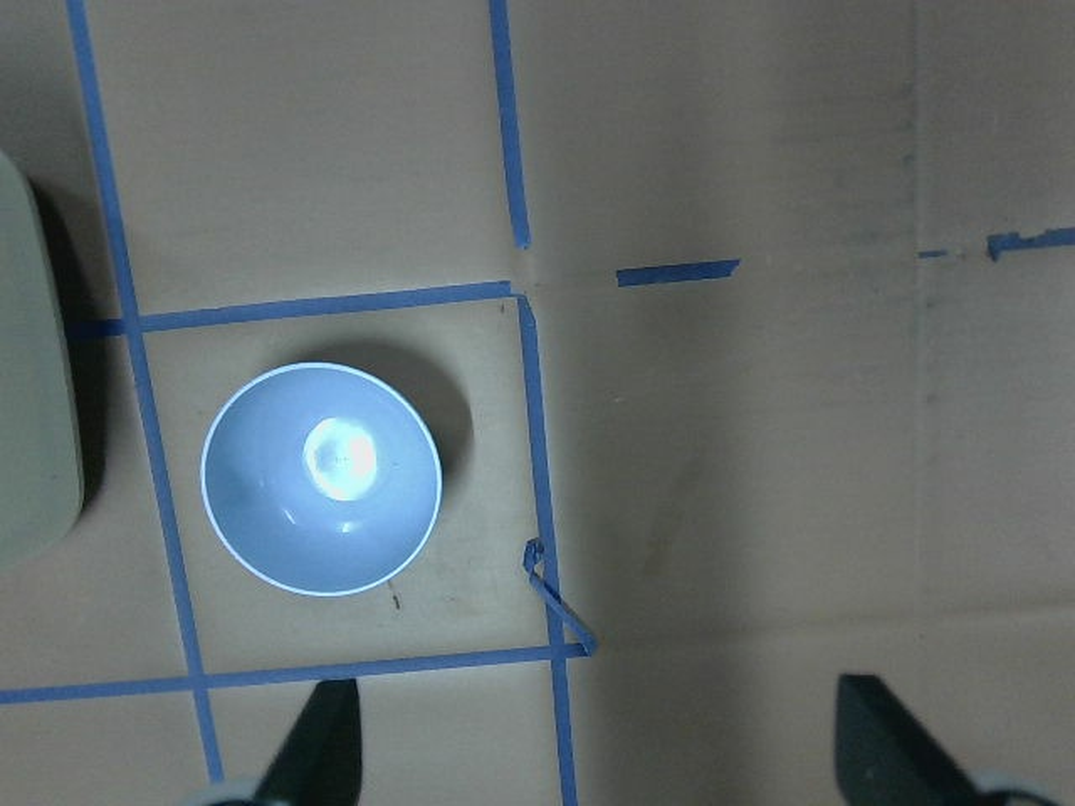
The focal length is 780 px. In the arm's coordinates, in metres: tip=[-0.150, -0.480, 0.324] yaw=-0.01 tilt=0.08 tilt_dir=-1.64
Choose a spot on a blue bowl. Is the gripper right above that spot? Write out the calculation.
Blue bowl: pixel (340, 455)
Where the gripper would land: (564, 402)
Error right in the picture ≈ -0.142 m
Error up in the picture ≈ -0.033 m
Picture right, in the arm's axes = (cos(yaw), sin(yaw)) = (cos(-0.01), sin(-0.01)) = (1.000, -0.010)
Picture up, in the arm's axes = (-sin(yaw), cos(yaw)) = (0.010, 1.000)
Move = error right × picture right + error up × picture up = -0.142 × (1.000, -0.010) + (-0.033) × (0.010, 1.000) = (-0.142, -0.032) m
New position = tip + move = (-0.150, -0.480) + (-0.142, -0.032) = (-0.292, -0.512) m
Length of the move = √((-0.142)² + (-0.032)²) = 0.146 m
Lined up (within 0.02 m)? 0.146 ≥ 0.02, so no
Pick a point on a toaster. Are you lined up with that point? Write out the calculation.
Toaster: pixel (34, 371)
Where the gripper would land: (564, 402)
Error right in the picture ≈ -0.311 m
Error up in the picture ≈ 0.025 m
Picture right, in the arm's axes = (cos(yaw), sin(yaw)) = (cos(-0.01), sin(-0.01)) = (1.000, -0.010)
Picture up, in the arm's axes = (-sin(yaw), cos(yaw)) = (0.010, 1.000)
Move = error right × picture right + error up × picture up = -0.311 × (1.000, -0.010) + 0.025 × (0.010, 1.000) = (-0.311, 0.028) m
New position = tip + move = (-0.150, -0.480) + (-0.311, 0.028) = (-0.461, -0.452) m
Length of the move = √((-0.311)² + 0.028²) = 0.312 m
Lined up (within 0.02 m)? 0.312 ≥ 0.02, so no
